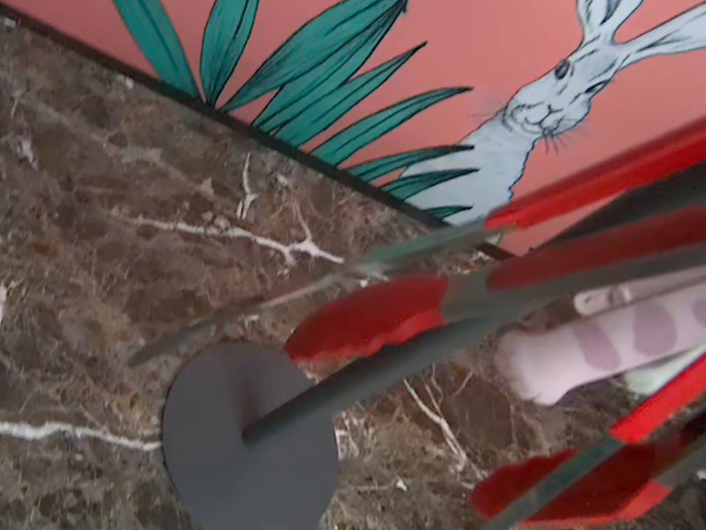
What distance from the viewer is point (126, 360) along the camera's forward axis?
40.8 centimetres

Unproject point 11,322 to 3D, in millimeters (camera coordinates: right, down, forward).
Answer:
(-232, 36, 370)

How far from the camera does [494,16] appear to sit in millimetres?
536

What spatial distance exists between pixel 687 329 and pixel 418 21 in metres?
0.379

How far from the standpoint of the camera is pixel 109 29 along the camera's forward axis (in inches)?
20.83

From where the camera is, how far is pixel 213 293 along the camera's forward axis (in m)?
0.475

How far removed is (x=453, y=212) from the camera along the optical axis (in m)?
0.704

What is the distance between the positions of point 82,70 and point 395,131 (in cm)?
30.0

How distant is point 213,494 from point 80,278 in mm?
174

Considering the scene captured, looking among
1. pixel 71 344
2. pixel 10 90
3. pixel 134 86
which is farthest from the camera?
pixel 134 86

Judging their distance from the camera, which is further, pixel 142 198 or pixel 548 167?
pixel 548 167

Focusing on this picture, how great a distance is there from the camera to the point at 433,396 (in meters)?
0.554

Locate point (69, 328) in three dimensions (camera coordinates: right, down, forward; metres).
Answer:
(-0.199, 0.041, 0.392)

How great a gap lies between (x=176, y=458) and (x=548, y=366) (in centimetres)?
25.2

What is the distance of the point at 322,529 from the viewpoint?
43.7 cm

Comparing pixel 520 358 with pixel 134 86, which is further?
pixel 134 86

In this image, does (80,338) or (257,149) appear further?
(257,149)

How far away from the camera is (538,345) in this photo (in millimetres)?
251

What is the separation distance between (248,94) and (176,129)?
0.089m

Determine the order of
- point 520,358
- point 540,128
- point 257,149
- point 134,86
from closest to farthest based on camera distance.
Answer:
point 520,358 < point 134,86 < point 257,149 < point 540,128

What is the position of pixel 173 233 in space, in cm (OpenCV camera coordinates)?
(-14.8, -2.5, 47.9)

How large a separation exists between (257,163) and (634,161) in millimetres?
425

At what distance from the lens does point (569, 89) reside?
588 millimetres
